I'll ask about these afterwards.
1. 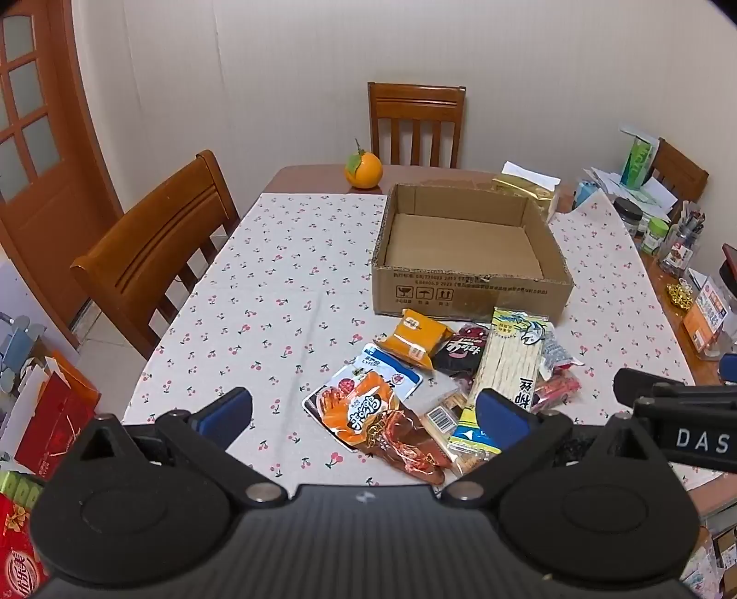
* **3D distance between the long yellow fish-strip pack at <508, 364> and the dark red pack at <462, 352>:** 55 mm
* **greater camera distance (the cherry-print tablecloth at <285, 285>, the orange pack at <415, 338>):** the cherry-print tablecloth
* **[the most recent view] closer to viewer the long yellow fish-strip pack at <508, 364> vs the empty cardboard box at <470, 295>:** the long yellow fish-strip pack
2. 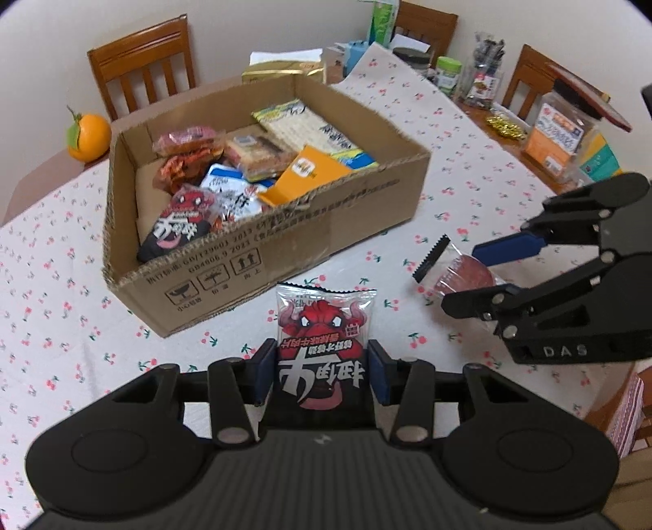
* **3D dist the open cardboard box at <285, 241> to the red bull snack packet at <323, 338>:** 81 mm
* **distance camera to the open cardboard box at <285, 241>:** 204 mm
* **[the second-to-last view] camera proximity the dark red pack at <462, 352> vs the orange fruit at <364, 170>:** the dark red pack
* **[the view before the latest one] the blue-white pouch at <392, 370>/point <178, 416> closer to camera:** point <178, 416>
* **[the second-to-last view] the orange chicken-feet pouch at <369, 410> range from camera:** 336 mm
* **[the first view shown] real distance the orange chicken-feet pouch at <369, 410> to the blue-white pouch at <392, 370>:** 56 mm
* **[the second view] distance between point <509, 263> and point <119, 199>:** 371 mm
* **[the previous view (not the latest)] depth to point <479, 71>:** 1072 mm
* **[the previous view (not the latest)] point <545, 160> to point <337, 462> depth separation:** 982 mm
